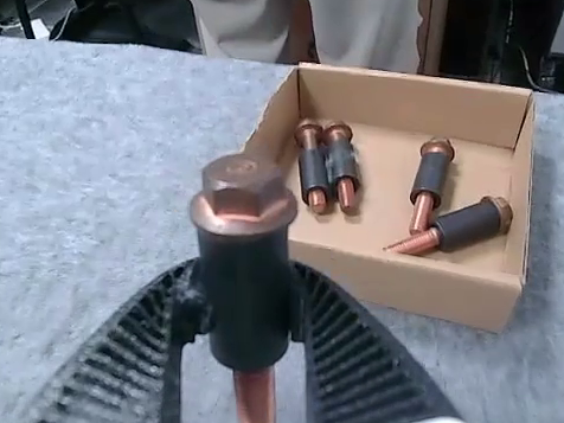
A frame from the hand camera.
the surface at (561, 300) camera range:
0.264m
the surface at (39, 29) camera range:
1.836m
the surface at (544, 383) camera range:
0.238m
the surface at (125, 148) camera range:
0.391m
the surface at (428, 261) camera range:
0.241m
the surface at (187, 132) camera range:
0.397m
